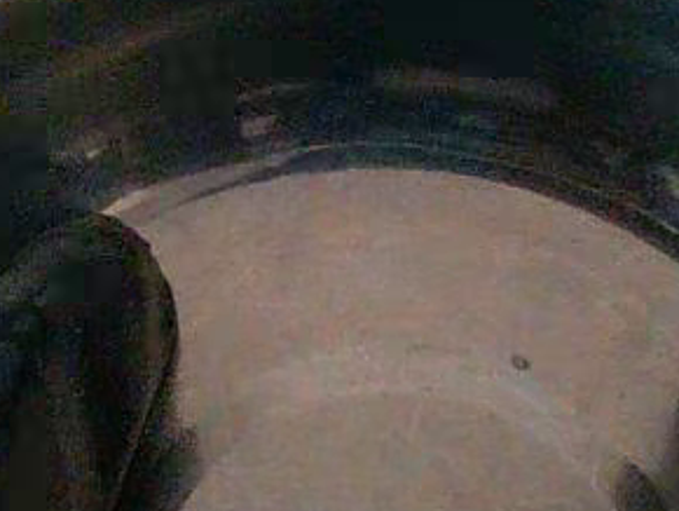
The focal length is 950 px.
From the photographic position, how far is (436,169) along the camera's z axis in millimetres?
119

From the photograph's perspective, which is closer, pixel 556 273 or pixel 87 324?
pixel 87 324

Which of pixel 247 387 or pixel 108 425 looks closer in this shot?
pixel 108 425

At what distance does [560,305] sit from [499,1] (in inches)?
1.40

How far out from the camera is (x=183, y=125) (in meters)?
0.12

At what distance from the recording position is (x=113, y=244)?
94 millimetres

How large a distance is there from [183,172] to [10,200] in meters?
0.02

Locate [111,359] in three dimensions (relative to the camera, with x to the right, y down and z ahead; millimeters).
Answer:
(-20, 9, 85)

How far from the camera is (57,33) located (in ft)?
0.33

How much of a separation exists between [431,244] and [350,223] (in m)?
0.01

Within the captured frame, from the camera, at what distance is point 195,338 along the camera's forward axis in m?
0.11

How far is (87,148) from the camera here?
0.11 meters

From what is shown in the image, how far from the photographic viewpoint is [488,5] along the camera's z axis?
10.7 cm

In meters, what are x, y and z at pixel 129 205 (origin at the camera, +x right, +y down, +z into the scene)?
(-0.025, -0.006, 0.116)

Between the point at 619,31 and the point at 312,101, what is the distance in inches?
1.48

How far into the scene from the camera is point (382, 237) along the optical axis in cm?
11.5

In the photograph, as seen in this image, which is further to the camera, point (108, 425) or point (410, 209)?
point (410, 209)

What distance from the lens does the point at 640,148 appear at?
111 mm

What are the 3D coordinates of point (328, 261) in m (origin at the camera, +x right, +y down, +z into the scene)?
(-0.001, 0.001, 0.114)

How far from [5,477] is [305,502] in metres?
0.04

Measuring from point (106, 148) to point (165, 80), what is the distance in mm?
11
